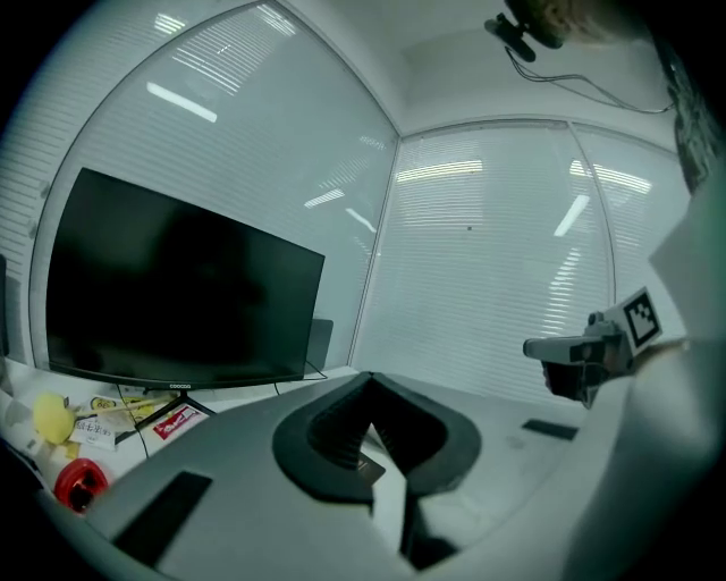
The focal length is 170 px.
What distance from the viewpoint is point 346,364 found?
903 mm

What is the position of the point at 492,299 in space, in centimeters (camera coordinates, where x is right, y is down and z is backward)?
(51.6, 3.6, -59.7)

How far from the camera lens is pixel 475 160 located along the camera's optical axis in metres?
0.703

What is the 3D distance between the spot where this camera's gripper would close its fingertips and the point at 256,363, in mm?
378

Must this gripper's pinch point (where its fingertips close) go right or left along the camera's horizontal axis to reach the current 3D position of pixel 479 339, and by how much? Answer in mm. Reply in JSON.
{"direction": "right", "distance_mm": 452}

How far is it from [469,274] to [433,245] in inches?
8.51

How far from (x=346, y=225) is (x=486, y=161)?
32.70 inches

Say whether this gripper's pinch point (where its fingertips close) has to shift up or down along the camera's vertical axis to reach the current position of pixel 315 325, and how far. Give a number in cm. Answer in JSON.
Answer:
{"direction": "down", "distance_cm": 8.5}

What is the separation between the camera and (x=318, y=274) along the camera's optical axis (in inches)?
18.55

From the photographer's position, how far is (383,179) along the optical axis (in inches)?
37.52

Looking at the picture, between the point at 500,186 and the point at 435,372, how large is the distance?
3.048 ft

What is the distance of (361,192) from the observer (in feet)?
2.669

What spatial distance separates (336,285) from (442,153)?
100.6cm

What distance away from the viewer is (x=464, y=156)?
2.443ft

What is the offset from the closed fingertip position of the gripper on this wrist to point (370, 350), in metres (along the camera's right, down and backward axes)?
(0.022, 0.263, -0.763)

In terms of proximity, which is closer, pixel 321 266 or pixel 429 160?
pixel 321 266

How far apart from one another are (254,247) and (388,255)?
0.698m

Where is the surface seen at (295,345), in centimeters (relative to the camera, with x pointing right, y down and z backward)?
(-18.6, 14.9, -43.1)

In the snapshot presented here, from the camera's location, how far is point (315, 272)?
18.33 inches

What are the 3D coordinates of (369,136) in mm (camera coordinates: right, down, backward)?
(26, -882, -790)

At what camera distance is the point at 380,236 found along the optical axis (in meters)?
0.965

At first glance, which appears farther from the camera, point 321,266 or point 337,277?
point 337,277

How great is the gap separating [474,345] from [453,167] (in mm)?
929

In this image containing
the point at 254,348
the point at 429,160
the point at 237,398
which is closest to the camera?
the point at 254,348

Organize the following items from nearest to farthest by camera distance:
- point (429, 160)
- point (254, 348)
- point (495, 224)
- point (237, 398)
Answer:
point (254, 348) → point (237, 398) → point (495, 224) → point (429, 160)

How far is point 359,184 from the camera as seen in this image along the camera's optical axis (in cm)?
79.3

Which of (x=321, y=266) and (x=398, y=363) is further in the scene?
(x=398, y=363)
